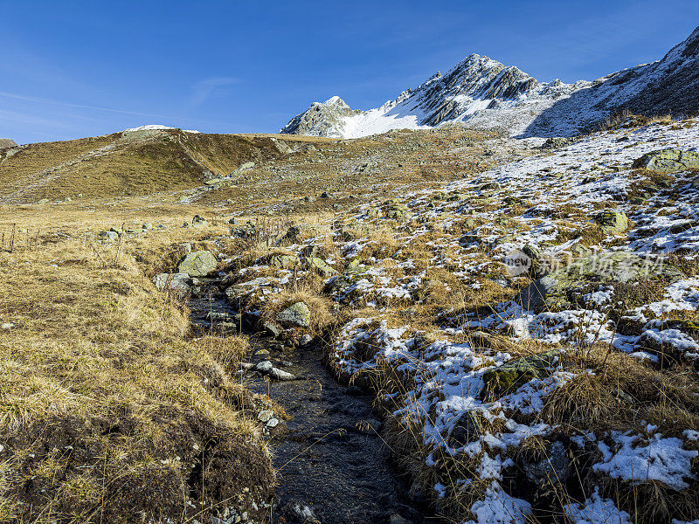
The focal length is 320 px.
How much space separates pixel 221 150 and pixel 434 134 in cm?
4592

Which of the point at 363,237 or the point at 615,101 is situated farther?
the point at 615,101

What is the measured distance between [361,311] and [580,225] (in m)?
10.3

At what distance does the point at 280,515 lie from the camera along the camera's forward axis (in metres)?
4.68

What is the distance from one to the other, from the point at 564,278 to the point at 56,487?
34.1ft

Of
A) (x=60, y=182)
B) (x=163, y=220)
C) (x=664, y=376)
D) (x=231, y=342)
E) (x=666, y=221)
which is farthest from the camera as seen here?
(x=60, y=182)

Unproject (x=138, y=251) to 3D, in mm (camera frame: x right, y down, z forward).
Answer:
(-11721, -607, 18031)

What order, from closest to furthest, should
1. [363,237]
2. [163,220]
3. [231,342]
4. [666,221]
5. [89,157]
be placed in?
[231,342]
[666,221]
[363,237]
[163,220]
[89,157]

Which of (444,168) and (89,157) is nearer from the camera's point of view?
(444,168)

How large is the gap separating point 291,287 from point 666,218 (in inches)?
569

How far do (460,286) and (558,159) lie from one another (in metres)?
22.2

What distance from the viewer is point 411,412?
605 centimetres

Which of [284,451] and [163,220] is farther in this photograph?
[163,220]

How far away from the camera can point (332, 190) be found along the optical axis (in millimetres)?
36469

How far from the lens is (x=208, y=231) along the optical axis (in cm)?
2302

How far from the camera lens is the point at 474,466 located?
15.1 feet

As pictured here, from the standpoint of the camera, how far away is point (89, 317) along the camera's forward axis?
8172 millimetres

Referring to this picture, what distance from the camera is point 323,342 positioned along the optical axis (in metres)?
10.3

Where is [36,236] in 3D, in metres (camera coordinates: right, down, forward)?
(-16.84, -1.39, 17.45)

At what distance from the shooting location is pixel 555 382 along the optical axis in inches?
197

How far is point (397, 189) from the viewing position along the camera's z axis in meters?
32.8

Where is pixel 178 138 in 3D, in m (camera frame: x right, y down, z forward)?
(-36.97, -26.76, 70.25)

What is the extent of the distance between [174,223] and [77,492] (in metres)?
25.3
